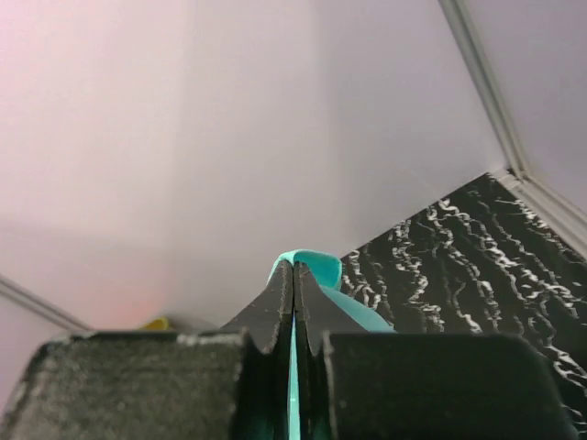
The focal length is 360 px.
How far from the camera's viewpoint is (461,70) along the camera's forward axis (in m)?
0.704

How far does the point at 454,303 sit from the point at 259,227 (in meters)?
0.466

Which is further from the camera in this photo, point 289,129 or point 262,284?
point 262,284

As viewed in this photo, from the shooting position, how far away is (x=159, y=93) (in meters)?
0.682

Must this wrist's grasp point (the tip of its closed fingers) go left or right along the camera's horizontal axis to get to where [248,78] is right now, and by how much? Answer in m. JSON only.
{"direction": "left", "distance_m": 0.092}

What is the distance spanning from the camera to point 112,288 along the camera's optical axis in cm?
96.2

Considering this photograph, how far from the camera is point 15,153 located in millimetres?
725

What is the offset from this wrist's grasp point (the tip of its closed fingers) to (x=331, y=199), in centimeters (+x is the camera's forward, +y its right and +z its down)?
(70.6, 8.3, -7.8)

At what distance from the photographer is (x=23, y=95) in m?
0.662

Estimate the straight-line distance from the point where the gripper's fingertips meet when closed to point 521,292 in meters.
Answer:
0.605

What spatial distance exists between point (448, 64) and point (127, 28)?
0.594 m

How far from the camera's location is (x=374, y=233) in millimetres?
926

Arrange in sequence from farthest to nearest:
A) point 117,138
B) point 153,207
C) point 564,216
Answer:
point 153,207 → point 117,138 → point 564,216

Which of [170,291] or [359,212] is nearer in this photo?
[359,212]

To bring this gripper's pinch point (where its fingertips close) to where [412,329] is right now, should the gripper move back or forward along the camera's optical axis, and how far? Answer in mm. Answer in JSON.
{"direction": "forward", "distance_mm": 541}

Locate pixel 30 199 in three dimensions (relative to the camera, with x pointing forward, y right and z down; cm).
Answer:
(78.8, -59.1, -5.5)

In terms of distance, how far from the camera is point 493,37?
575 millimetres

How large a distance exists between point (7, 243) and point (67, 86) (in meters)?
0.446

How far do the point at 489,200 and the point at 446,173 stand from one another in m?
0.113

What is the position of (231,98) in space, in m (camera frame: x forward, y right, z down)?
(0.699, -0.128, -0.245)

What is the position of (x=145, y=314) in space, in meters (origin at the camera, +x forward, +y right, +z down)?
(1.032, -0.439, 0.263)

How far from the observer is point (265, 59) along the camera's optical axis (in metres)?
0.663

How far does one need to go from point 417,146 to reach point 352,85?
207mm

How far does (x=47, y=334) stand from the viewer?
0.958 meters

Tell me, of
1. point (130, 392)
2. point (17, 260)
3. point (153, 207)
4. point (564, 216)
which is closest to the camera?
point (130, 392)

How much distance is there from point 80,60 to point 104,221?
1.165 ft

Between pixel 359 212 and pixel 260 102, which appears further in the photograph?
pixel 359 212
